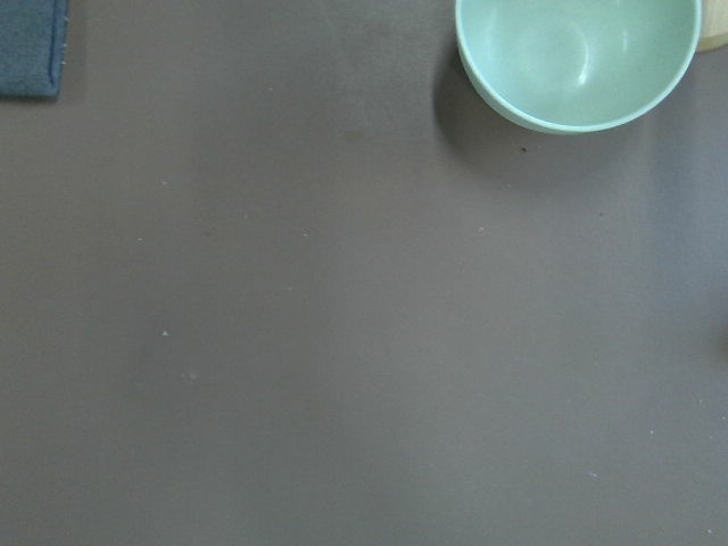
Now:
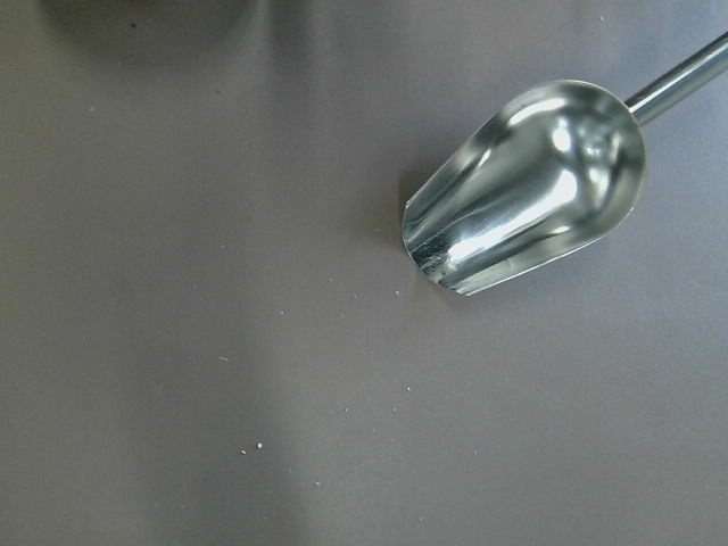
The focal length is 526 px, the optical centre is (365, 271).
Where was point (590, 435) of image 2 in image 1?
out of view
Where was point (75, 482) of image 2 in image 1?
out of view
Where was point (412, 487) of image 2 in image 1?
out of view
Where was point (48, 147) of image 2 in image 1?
[440, 262]
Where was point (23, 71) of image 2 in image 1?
[421, 190]
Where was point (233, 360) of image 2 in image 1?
[603, 476]
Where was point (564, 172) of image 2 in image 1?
out of view
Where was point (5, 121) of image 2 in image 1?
[402, 236]
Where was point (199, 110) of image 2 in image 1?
[583, 233]
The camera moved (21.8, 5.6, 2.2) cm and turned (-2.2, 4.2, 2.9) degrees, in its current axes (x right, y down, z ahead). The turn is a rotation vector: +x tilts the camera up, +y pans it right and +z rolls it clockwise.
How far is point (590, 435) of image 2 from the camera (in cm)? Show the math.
Match in image 1: out of view, so can't triangulate
Depth ≈ 35.2 cm
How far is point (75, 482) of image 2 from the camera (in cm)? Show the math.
Match in image 1: out of view, so can't triangulate
Depth ≈ 32.9 cm
